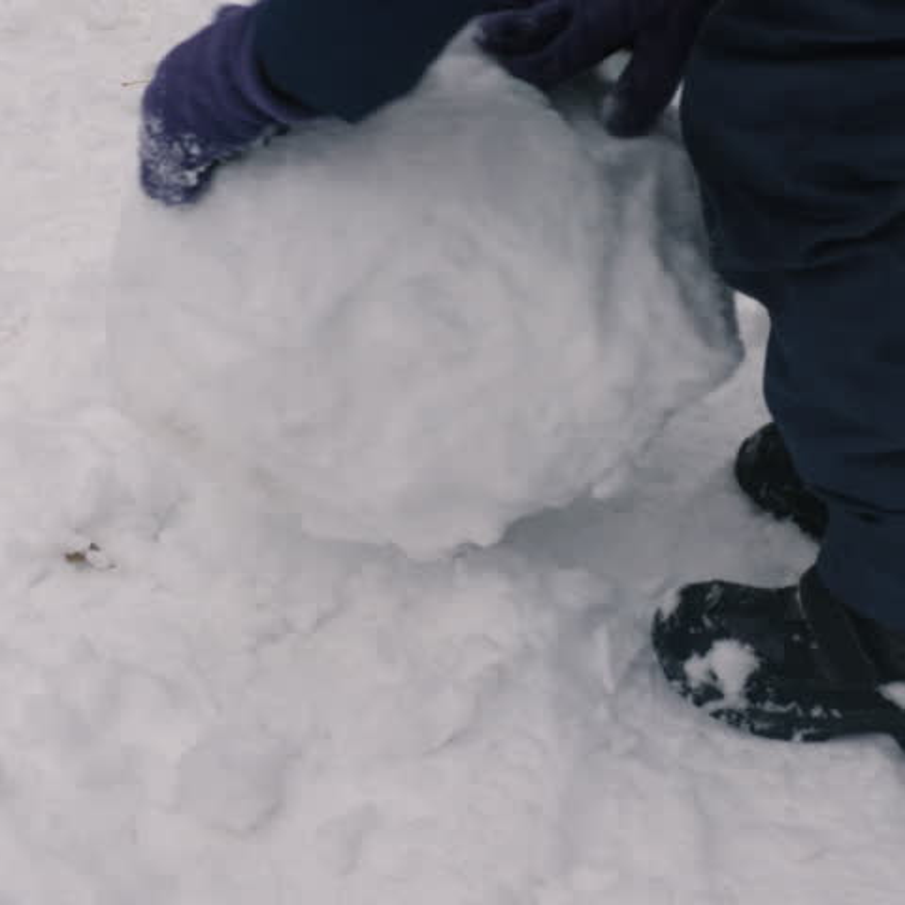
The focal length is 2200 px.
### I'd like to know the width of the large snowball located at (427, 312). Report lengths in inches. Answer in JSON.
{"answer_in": 16.6}

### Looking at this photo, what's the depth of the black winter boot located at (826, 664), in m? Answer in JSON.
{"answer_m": 1.663}

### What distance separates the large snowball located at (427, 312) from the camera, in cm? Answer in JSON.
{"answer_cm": 153.0}

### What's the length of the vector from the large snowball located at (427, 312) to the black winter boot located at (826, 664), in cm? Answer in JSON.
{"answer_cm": 41.6}

